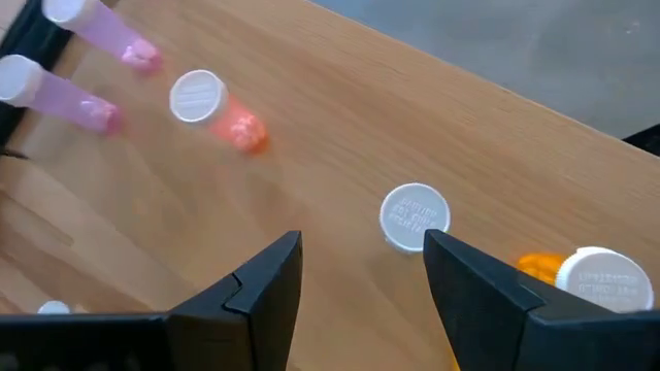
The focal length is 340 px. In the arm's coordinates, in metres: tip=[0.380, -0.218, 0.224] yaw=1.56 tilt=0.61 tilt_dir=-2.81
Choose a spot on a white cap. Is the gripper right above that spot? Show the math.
White cap: pixel (599, 274)
Where the gripper would land: (387, 248)
Error right in the image ≈ 0.076 m
Error up in the image ≈ -0.011 m
Image right, in the arm's axes = (cos(yaw), sin(yaw)) = (cos(1.56), sin(1.56)) = (0.011, 1.000)
Image up, in the arm's axes = (-sin(yaw), cos(yaw)) = (-1.000, 0.011)
Move = error right * image right + error up * image up = 0.076 * (0.011, 1.000) + (-0.011) * (-1.000, 0.011) = (0.012, 0.076) m
Goal = tip + move = (0.380, -0.218) + (0.012, 0.076) = (0.392, -0.142) m
Distance to move = sqrt(0.012^2 + 0.076^2) = 0.077 m
Lined up (within 0.02 m)? 0.077 >= 0.02, so no
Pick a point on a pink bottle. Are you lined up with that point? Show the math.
Pink bottle: pixel (33, 89)
Where the gripper would land: (387, 248)
Error right in the image ≈ -0.179 m
Error up in the image ≈ 0.082 m
Image right, in the arm's axes = (cos(yaw), sin(yaw)) = (cos(1.56), sin(1.56)) = (0.011, 1.000)
Image up, in the arm's axes = (-sin(yaw), cos(yaw)) = (-1.000, 0.011)
Move = error right * image right + error up * image up = -0.179 * (0.011, 1.000) + 0.082 * (-1.000, 0.011) = (-0.084, -0.178) m
Goal = tip + move = (0.380, -0.218) + (-0.084, -0.178) = (0.296, -0.396) m
Distance to move = sqrt((-0.084)^2 + (-0.178)^2) = 0.197 m
Lined up (within 0.02 m)? 0.197 >= 0.02, so no
